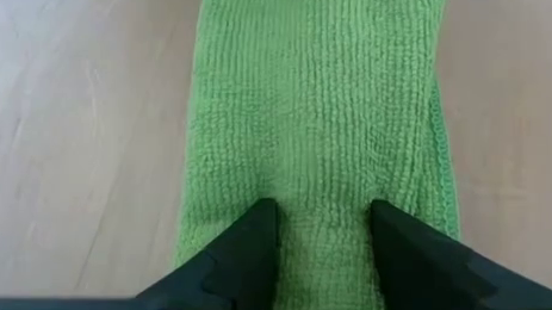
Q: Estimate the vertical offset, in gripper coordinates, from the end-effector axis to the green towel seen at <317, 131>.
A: up by 1.0 inches
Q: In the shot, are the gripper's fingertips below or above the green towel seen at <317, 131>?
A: below
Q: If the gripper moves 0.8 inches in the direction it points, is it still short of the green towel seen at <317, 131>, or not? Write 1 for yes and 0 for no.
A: 0
